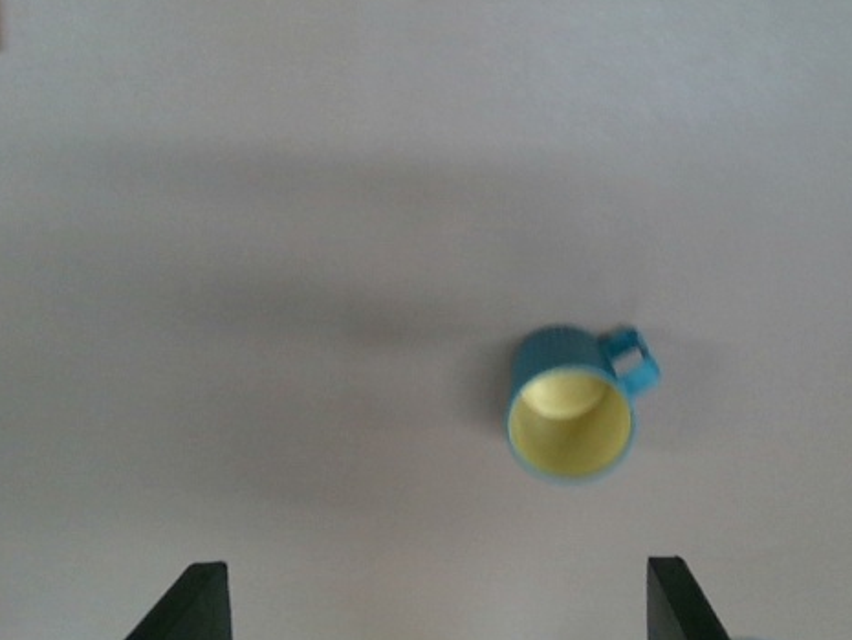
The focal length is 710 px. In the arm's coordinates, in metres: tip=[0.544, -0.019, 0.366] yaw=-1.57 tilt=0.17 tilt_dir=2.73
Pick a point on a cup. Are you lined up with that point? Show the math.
Cup: at (548, 400)
Spot straight below the gripper: (501, 259)
Error right in the image ~ 0.036 m
Error up in the image ~ -0.108 m
Image right, in the arm's axes = (cos(yaw), sin(yaw)) = (cos(-1.57), sin(-1.57)) = (0.001, -1.000)
Image up, in the arm's axes = (-sin(yaw), cos(yaw)) = (1.000, 0.001)
Move = error right * image right + error up * image up = 0.036 * (0.001, -1.000) + (-0.108) * (1.000, 0.001) = (-0.108, -0.036) m
New position = tip + move = (0.544, -0.019) + (-0.108, -0.036) = (0.436, -0.055) m
Distance to move = sqrt((-0.108)**2 + (-0.036)**2) = 0.114 m
Lined up (within 0.02 m)? 0.114 >= 0.02, so no
